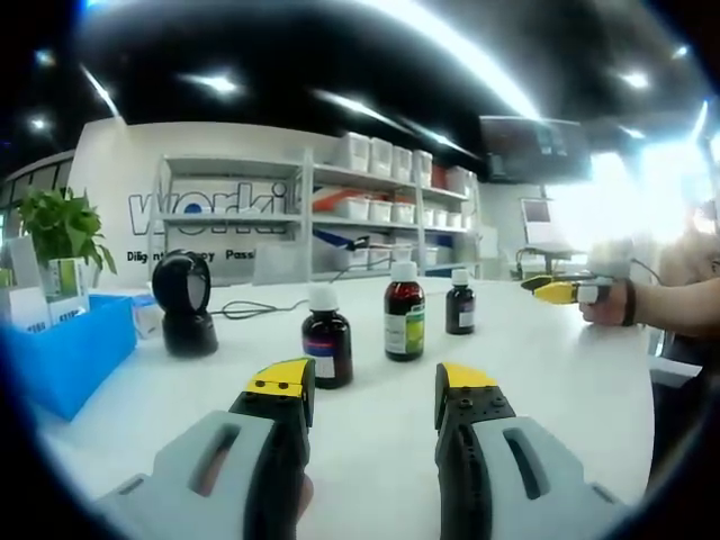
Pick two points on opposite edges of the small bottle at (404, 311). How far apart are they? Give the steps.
Actual size: about 4.4 cm
Endpoints: (385, 311), (423, 311)
Apparent size = 423 - 385 = 38 px
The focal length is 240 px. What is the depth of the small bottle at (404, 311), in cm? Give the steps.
Depth = focal length * actual size / apparent size = 240 * 4.4 / 38 = 27.8 cm
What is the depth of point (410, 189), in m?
2.772
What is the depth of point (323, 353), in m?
0.196
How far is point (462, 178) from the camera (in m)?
3.246
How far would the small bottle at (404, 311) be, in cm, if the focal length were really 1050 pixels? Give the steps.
Depth = focal length * actual size / apparent size = 1050 * 4.4 / 38 = 121.6 cm
